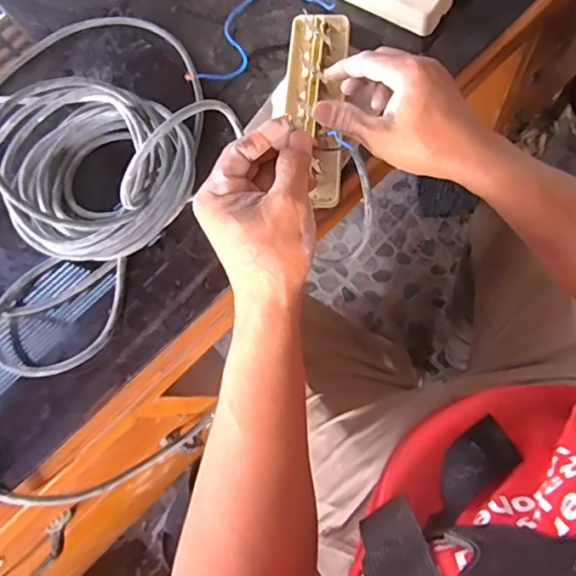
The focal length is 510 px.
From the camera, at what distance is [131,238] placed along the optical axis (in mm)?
435

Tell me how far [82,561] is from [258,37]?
0.714m

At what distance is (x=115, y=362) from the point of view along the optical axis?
0.448 m

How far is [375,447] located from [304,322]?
18.8 cm

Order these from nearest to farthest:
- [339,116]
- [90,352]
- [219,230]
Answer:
[219,230]
[339,116]
[90,352]

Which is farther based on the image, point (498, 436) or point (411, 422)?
point (411, 422)

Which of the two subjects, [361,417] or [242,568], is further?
[361,417]

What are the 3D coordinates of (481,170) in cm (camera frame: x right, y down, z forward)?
(14.4, -8.7, 35.6)

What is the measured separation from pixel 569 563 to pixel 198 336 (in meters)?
0.299

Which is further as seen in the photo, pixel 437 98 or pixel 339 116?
pixel 339 116

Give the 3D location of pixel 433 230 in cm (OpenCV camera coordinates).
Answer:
(35.7, -14.3, 121.3)

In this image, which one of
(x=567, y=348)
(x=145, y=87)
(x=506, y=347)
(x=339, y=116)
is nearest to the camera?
(x=339, y=116)

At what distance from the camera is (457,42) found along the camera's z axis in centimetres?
45.8

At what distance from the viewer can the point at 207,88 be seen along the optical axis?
19.14 inches

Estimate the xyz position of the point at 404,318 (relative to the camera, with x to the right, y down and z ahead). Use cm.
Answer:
(26.5, 6.4, 115.7)

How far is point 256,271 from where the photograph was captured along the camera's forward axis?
0.337 meters

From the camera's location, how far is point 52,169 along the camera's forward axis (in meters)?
0.477

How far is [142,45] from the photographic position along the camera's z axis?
1.689 feet

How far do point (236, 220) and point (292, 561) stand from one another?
0.747ft

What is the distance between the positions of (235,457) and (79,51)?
1.409 feet

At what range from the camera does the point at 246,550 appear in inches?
13.84

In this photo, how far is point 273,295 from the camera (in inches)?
13.36

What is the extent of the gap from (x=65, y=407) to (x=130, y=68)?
12.52 inches
